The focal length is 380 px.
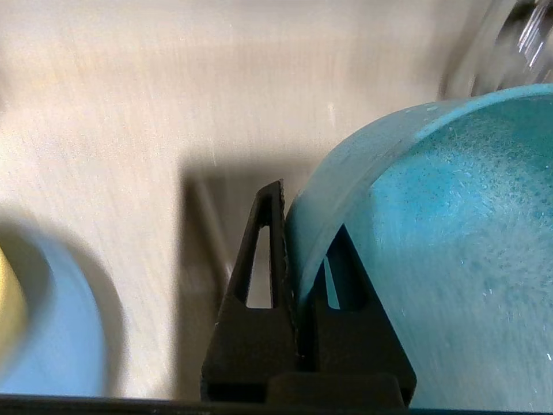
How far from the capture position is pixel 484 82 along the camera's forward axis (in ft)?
1.022

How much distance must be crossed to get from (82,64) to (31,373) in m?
0.260

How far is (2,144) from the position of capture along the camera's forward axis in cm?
32.7

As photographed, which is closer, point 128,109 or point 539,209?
point 539,209

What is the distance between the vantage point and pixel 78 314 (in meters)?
0.228

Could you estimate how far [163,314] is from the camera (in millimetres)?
249

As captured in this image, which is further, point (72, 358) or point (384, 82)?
point (384, 82)

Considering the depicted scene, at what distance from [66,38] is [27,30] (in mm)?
31

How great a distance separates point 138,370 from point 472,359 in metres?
0.187

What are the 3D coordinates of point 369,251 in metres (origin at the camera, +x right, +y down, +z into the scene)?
(0.036, 0.017, 0.147)

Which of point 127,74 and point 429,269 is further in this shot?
point 127,74

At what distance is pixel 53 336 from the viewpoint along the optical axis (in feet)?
0.745

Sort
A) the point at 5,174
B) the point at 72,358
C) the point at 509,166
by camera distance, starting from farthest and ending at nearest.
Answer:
the point at 5,174
the point at 72,358
the point at 509,166

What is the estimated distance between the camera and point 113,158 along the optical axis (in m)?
0.325

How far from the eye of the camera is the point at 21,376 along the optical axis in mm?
219

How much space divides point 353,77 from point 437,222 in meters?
0.253

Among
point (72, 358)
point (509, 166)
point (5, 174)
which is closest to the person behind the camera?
point (509, 166)

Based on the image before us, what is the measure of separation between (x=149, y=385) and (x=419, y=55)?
354mm

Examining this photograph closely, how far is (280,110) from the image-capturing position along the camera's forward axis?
36.0 cm

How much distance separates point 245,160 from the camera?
328mm

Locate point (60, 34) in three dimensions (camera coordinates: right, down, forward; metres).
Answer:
(-0.186, -0.149, 0.311)

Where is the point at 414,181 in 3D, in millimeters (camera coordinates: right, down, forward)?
(50, -10, 141)

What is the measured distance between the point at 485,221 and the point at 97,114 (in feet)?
1.111
